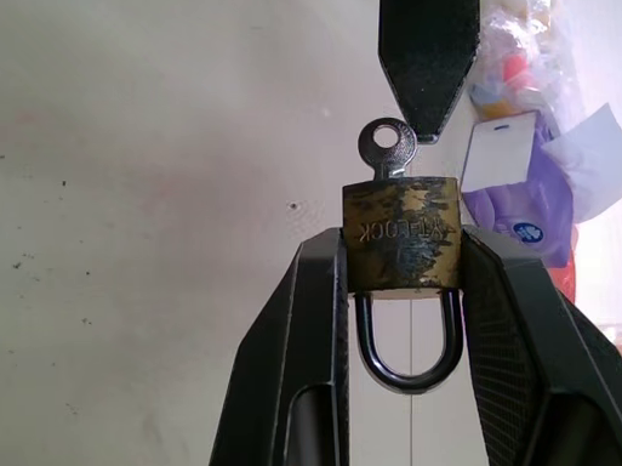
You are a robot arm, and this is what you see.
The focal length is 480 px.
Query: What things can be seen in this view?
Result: There is a worn padlock with a key in it, black gripper fingers, a pale surface, a purple package and a clear plastic bag with colourful things in it.
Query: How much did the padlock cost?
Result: I can't tell the padlock's price from a photo.
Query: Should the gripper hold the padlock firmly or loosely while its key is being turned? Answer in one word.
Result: Firmly
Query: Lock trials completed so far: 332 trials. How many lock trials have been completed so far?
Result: So far, 332 trials have been completed.
Query: Depth estimate for the spot at [62, 195], please.
Result: 15.0 cm
